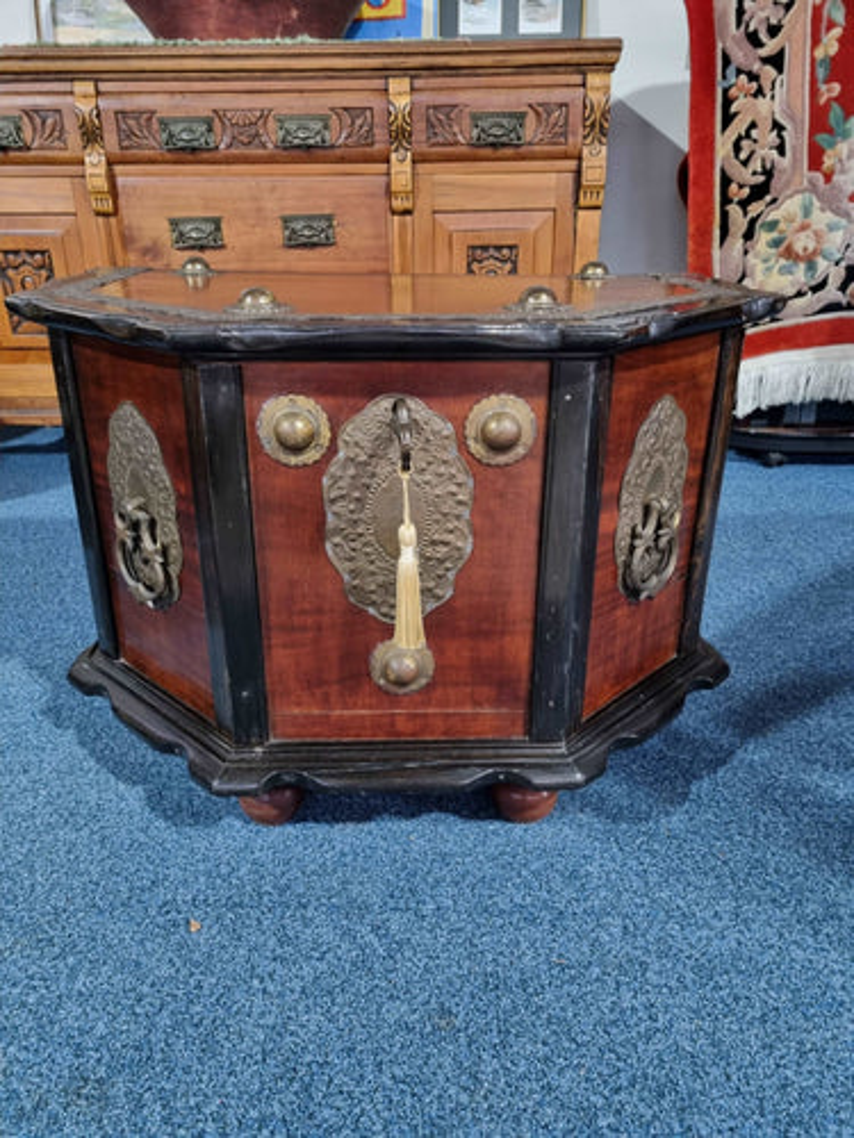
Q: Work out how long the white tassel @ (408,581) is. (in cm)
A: about 15.2 cm
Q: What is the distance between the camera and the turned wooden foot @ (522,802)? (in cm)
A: about 114.7 cm
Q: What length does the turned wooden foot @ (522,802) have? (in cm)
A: about 6.1 cm
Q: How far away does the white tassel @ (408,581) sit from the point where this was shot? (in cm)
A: about 100.8 cm
